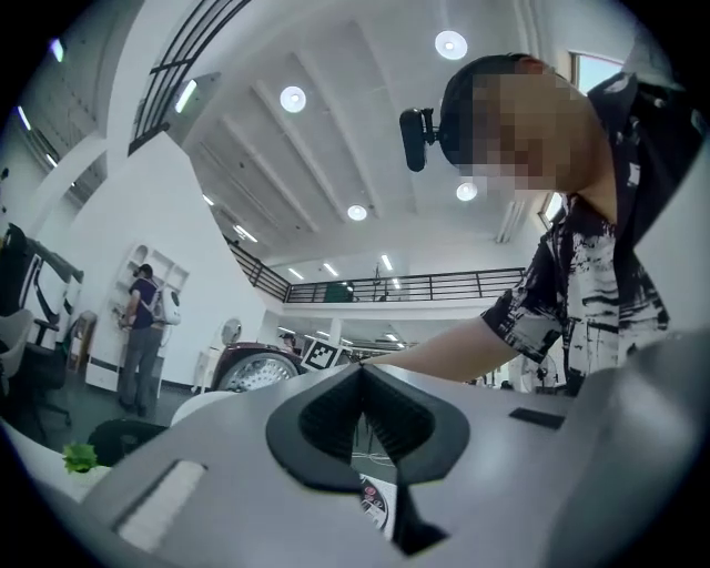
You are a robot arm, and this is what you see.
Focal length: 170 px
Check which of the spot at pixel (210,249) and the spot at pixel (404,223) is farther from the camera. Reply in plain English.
That's the spot at pixel (404,223).

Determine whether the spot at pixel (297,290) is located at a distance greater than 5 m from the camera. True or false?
true

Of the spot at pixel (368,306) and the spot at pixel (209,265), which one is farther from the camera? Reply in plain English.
Farther: the spot at pixel (368,306)

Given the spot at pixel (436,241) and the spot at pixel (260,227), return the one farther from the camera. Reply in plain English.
It would be the spot at pixel (260,227).

